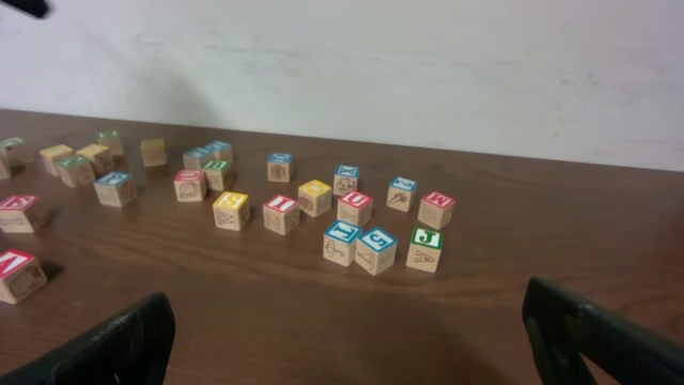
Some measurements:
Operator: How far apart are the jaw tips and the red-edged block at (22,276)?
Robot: approx. 13.2 inches
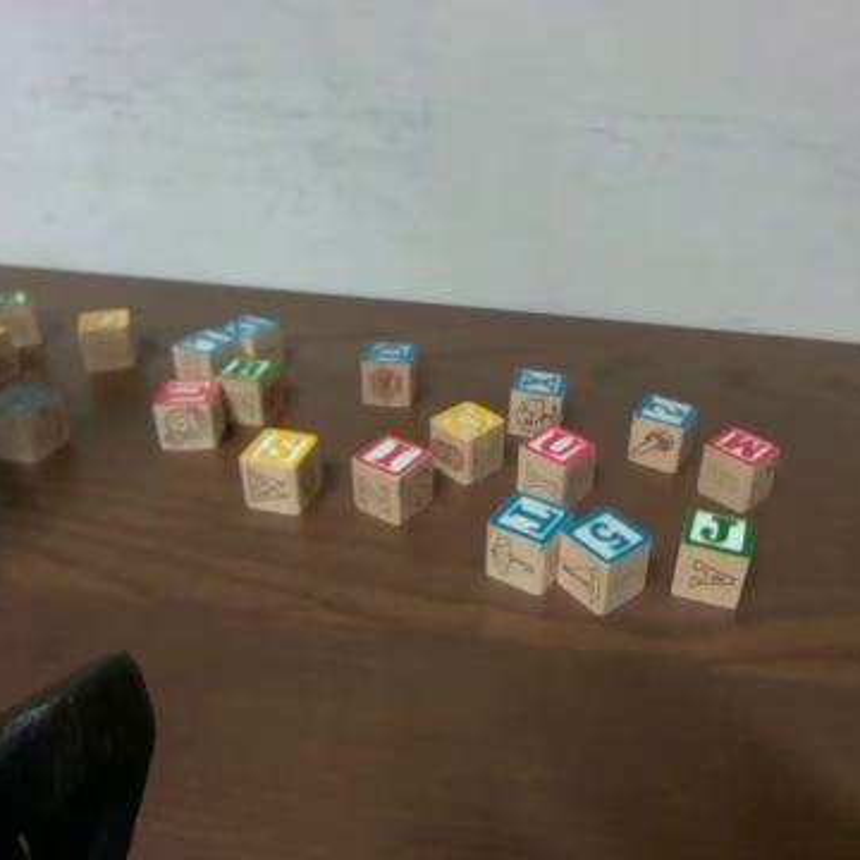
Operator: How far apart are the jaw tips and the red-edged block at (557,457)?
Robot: approx. 11.7 inches
